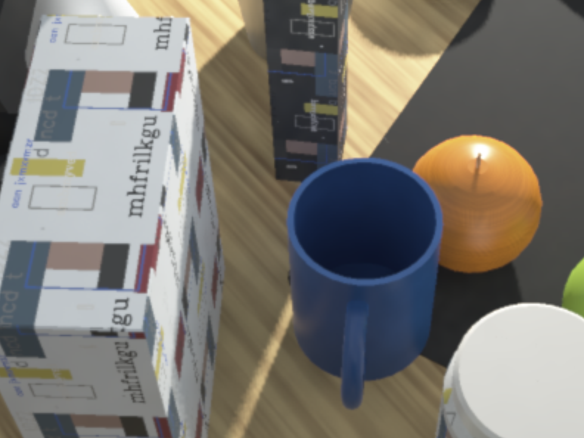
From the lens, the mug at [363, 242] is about 647 mm away.
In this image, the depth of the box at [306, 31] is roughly 598 mm.
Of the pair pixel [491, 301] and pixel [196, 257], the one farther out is pixel [491, 301].
